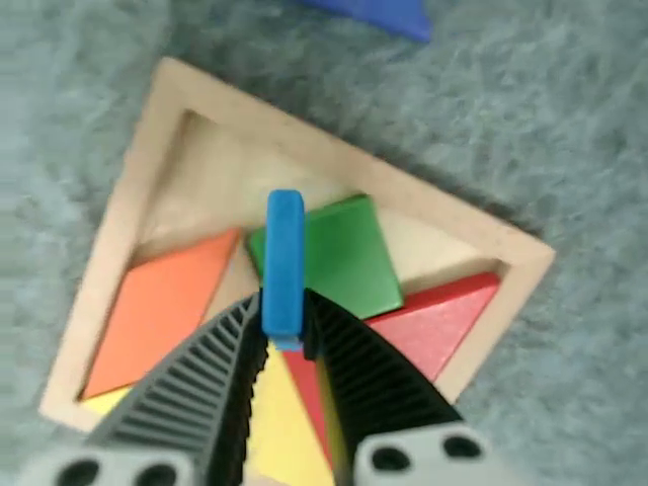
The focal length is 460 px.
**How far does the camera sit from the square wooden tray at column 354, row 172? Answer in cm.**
11.3 cm

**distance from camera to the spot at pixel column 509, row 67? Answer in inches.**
4.2 in

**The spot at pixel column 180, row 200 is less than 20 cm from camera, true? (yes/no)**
Yes

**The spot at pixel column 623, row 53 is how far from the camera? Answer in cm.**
10.4 cm

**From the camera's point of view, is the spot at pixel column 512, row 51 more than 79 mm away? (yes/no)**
Yes

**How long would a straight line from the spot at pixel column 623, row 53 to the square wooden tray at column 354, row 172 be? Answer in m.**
0.066 m

